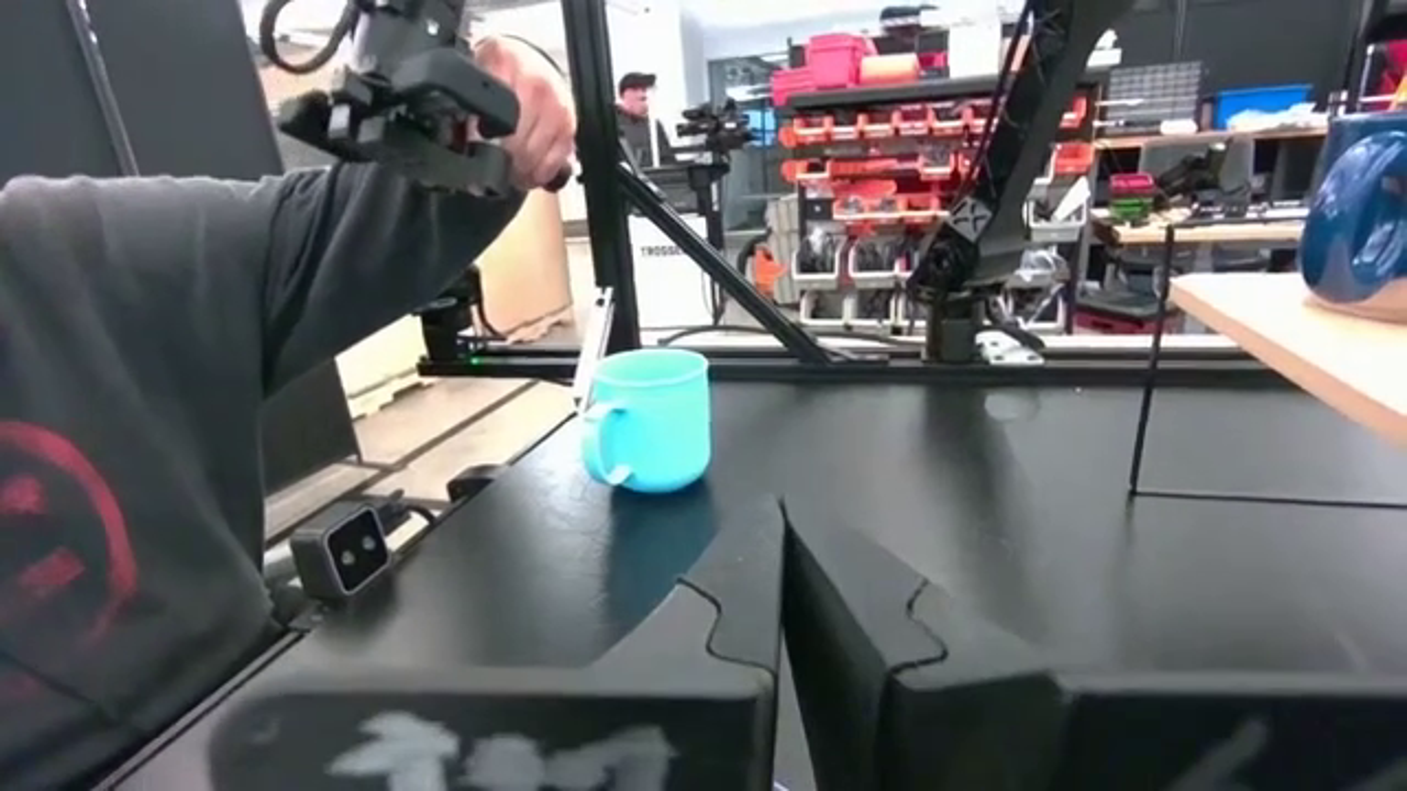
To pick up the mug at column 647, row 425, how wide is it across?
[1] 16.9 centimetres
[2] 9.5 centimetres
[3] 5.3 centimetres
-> 2
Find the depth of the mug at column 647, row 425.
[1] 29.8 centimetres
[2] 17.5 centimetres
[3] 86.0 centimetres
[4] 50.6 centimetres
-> 4
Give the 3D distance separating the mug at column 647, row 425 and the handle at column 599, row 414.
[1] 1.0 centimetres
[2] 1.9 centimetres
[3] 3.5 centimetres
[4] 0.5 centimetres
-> 3
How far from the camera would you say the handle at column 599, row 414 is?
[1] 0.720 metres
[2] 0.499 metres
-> 2
